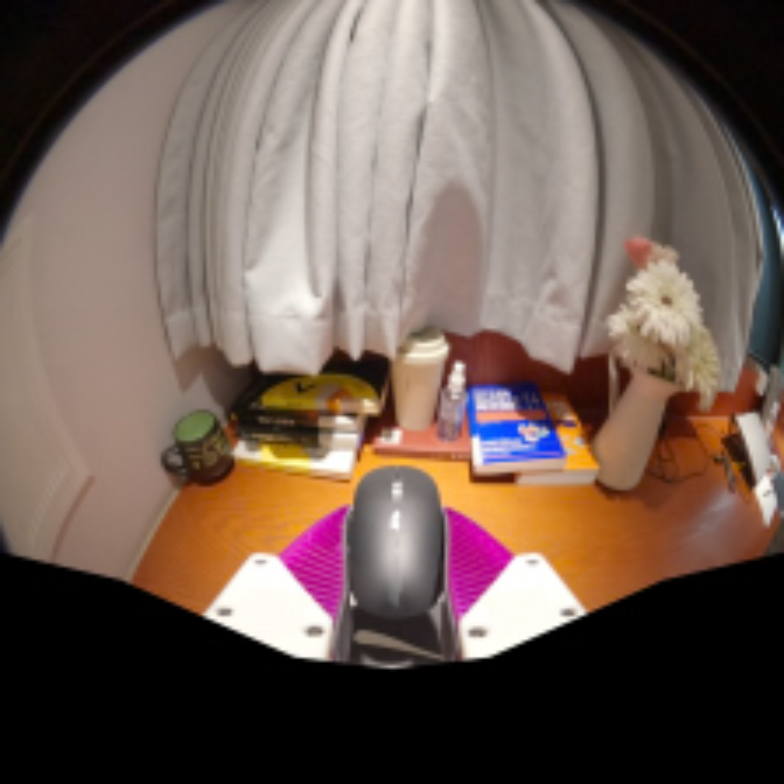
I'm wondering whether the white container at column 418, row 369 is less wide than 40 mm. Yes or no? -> no
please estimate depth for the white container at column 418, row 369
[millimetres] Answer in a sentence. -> That's 451 mm.
